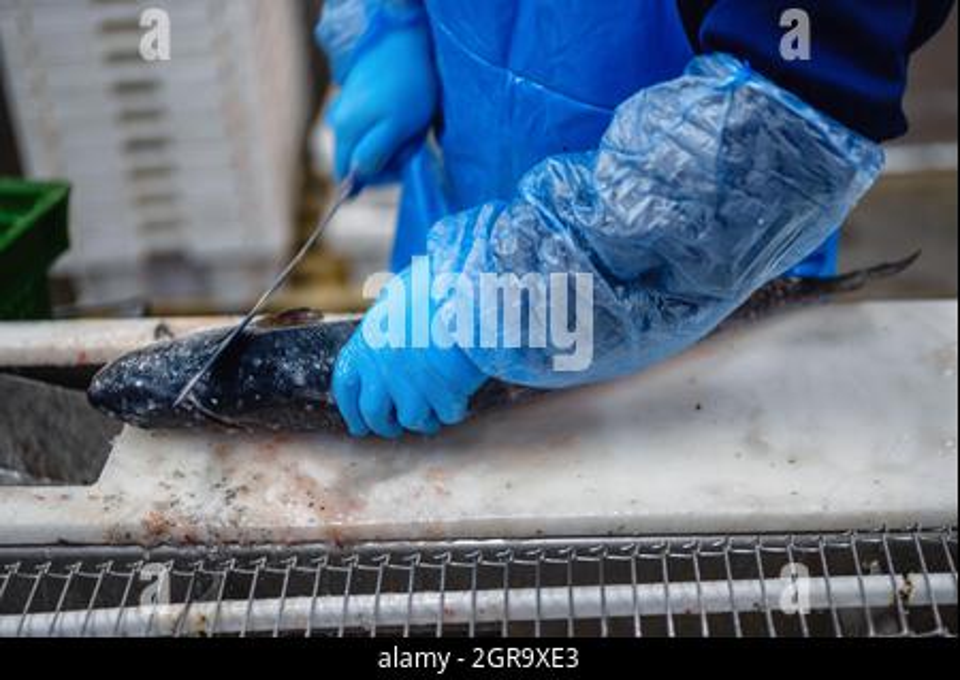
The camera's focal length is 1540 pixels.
Quick check: width of the blue protective sleeve at 664,218?
=> 0.6 ft
What's the minimum gripper opening that fits around the blue glove at 404,367?
=> 0.4 ft
What size is the fish at 312,350 along its longest edge?
=> 2.3 ft
Distance from the blue protective sleeve at 664,218 to the fish at 312,350?
=> 1.1 ft
